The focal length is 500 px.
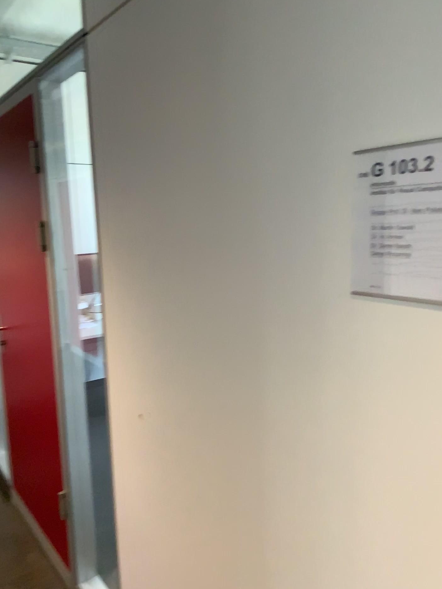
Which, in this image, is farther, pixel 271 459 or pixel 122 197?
pixel 122 197

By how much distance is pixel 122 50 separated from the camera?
1285 millimetres

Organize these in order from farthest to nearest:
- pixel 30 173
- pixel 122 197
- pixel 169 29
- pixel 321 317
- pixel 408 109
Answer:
pixel 30 173 > pixel 122 197 > pixel 169 29 > pixel 321 317 > pixel 408 109

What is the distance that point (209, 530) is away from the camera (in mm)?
1205

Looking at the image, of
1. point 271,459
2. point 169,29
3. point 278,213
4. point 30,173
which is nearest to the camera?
point 278,213

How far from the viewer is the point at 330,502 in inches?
34.2

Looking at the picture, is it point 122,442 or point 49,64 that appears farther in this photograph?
point 49,64

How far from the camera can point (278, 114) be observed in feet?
2.83

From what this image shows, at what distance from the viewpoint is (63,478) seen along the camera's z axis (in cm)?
212

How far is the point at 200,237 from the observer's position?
3.60ft

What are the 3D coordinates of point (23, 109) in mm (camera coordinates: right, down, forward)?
(-843, -788, 2126)

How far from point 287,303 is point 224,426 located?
1.19 feet

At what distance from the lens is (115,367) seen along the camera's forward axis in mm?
1543

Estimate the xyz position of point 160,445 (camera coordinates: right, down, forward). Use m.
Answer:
(-0.16, 0.41, 1.37)

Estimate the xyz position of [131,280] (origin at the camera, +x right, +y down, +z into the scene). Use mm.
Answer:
(-245, -40, 1380)

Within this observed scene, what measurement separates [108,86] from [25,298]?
1.27m

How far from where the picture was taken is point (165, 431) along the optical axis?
1.34 meters

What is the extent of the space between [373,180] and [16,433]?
8.52 feet

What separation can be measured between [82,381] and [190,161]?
4.13 feet

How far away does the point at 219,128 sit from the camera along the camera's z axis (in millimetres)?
998

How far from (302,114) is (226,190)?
237mm

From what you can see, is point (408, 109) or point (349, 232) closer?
point (408, 109)

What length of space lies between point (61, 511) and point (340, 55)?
212cm
